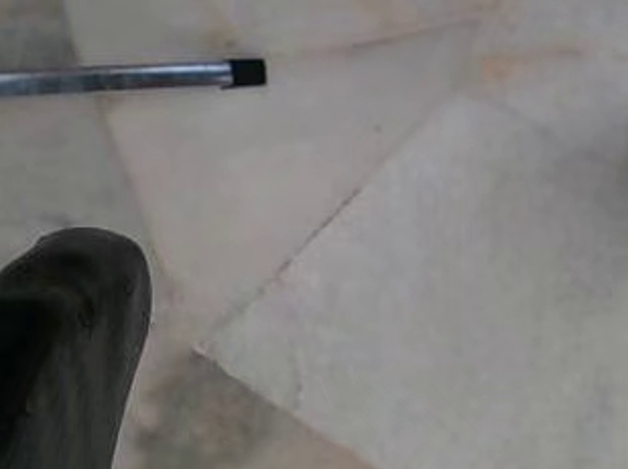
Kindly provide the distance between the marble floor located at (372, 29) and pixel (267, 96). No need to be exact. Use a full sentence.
Measured point to point, the marble floor located at (372, 29) and pixel (267, 96) are 4 in apart.
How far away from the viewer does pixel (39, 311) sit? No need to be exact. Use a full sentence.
Relative to the camera, pixel (39, 311) sits at a depth of 3 in.
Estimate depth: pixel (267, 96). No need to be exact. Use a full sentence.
Measured from the camera, pixel (267, 96) is 26 in away.
